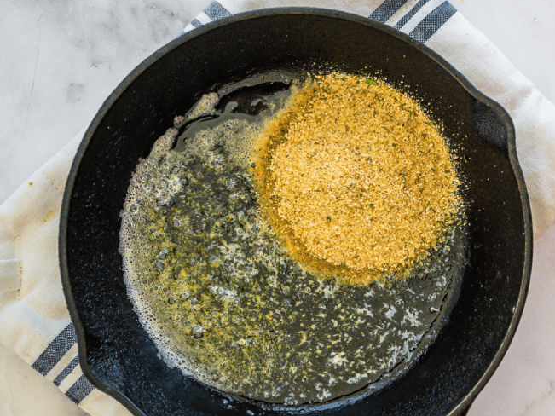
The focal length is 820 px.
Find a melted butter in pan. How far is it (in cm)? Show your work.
Location: (252, 275)
Edge pixels: (142, 162), (381, 379)
Size in pixels = sqrt((381 - 142)**2 + (379 - 162)**2) = 323 px
True size ~ 19.5 cm
Depth = focal length * true size / size in pixels = 820 * 19.5 / 323 = 49.5 cm
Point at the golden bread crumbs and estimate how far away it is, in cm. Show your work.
Location: (355, 177)
Edge pixels: (291, 100), (419, 259)
Size in pixels = sqrt((419 - 291)**2 + (259 - 100)**2) = 204 px
True size ~ 12.1 cm
Depth = focal length * true size / size in pixels = 820 * 12.1 / 204 = 48.6 cm
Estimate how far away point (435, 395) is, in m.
0.48
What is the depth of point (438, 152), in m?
0.49
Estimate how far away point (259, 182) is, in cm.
49.0
